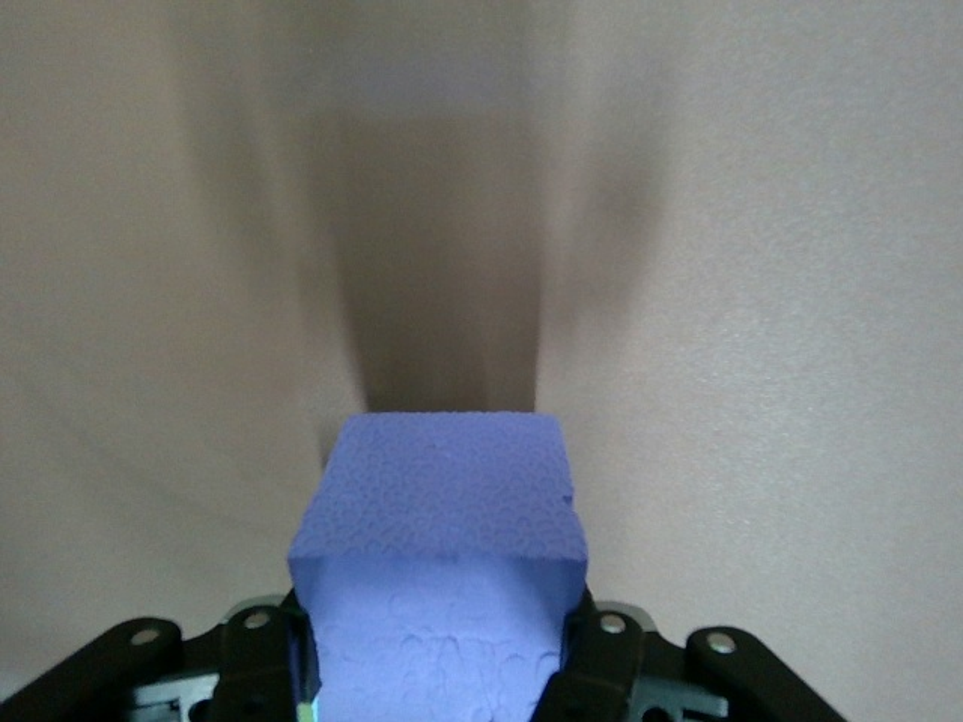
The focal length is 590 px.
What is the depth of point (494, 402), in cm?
20.4
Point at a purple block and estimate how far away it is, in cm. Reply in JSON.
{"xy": [440, 555], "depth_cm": 11.3}
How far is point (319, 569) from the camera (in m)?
0.114
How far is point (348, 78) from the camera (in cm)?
16.9
